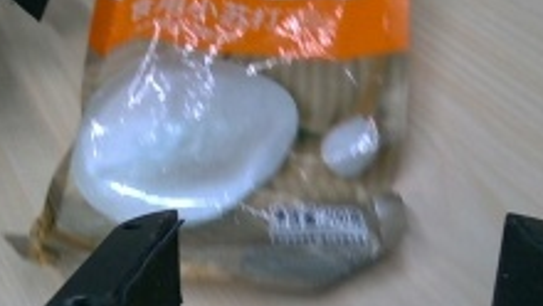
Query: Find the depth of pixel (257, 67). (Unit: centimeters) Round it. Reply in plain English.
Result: Pixel (257, 67) sits about 23 centimeters away.
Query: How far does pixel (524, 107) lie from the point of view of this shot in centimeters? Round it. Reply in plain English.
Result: It's roughly 23 centimeters from the lens.
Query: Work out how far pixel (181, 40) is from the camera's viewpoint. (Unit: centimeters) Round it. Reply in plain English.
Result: 24 centimeters from the camera.
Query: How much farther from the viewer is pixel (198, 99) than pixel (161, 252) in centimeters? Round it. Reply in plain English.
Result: 14 centimeters more distance.
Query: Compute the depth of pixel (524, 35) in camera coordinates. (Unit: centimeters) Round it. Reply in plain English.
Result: Estimated at 26 centimeters.
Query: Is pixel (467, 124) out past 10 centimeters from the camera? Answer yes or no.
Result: Yes.
